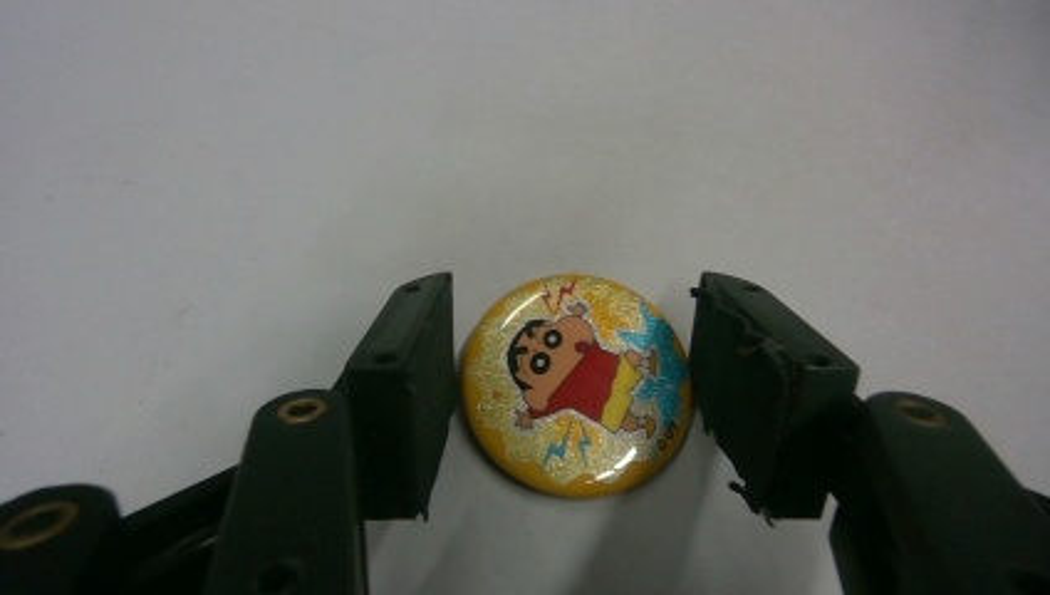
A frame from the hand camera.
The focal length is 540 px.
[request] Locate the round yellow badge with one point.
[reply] x=578, y=427
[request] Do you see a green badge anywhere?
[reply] No.
